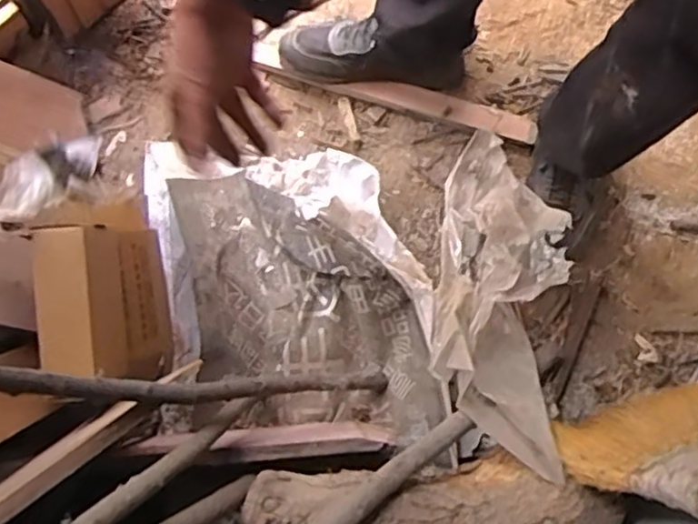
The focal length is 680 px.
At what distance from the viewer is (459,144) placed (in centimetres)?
105.1

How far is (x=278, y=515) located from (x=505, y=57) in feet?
2.62

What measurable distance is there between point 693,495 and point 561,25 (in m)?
0.82

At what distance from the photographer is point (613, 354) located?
0.96 metres

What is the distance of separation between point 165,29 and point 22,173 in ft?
1.76

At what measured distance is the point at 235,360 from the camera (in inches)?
35.05

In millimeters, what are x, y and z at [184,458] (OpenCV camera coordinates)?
(-143, 171, 580)

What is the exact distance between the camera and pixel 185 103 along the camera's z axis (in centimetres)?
53.0

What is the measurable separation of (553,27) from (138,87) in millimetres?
679

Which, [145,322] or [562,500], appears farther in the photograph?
[145,322]

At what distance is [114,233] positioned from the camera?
0.74 metres

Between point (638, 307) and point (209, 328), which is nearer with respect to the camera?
point (209, 328)

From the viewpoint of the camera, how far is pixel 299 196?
99.2cm

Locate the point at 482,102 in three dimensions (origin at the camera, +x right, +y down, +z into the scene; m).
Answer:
(0.208, -0.250, 1.077)

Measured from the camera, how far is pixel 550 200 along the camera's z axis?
3.137 ft

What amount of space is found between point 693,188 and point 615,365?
310 mm

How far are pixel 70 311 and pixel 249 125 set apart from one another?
0.24m

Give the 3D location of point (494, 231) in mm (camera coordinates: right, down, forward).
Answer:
(174, -36, 824)

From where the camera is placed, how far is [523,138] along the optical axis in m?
1.06

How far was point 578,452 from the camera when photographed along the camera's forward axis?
751 mm

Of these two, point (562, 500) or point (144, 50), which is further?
point (144, 50)

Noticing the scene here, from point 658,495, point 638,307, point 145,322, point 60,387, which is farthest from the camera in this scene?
point 638,307

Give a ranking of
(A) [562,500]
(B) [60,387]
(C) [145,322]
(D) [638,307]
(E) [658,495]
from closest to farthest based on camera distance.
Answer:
1. (B) [60,387]
2. (E) [658,495]
3. (A) [562,500]
4. (C) [145,322]
5. (D) [638,307]
